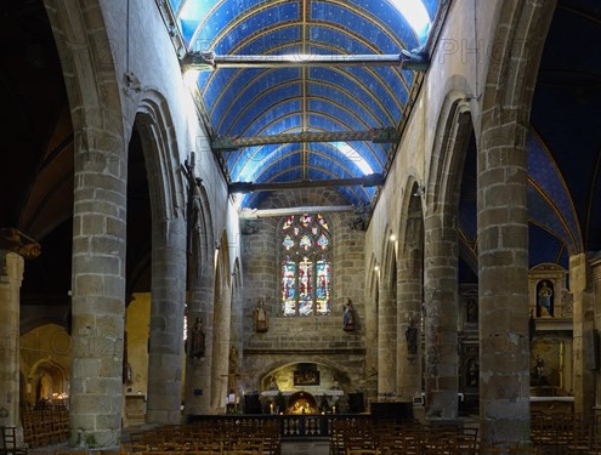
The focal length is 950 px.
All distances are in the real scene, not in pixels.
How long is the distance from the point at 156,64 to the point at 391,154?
11.3 metres

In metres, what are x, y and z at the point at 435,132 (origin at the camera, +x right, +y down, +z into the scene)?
(2.59, -1.82, 18.16)

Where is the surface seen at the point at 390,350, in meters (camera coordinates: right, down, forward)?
(2.77, 3.77, 29.15)

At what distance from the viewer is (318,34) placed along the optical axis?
24.5m

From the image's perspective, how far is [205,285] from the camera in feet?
81.3

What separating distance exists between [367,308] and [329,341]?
270cm

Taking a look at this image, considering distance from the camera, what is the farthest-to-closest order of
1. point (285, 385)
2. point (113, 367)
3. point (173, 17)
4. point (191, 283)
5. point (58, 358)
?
point (285, 385)
point (58, 358)
point (191, 283)
point (173, 17)
point (113, 367)

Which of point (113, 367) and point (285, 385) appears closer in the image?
point (113, 367)

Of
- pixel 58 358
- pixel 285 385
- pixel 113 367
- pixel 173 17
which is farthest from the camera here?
pixel 285 385

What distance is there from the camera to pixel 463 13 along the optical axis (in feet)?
51.7

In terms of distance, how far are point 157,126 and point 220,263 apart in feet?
45.5

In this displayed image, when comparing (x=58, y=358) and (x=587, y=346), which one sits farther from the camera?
(x=58, y=358)

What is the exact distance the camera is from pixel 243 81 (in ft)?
84.6

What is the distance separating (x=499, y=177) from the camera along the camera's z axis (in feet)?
42.4

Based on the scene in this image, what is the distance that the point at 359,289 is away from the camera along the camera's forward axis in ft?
129

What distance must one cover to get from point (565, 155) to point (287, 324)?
22.1 meters

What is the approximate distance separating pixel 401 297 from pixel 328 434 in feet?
12.7

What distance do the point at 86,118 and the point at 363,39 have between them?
1142 cm

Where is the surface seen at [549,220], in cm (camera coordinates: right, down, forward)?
(579, -17, 2195)

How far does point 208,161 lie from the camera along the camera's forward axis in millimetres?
25222

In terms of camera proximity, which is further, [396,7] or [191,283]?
[191,283]

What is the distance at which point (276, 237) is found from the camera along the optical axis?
40.8 metres

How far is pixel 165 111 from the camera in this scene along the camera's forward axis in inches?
697
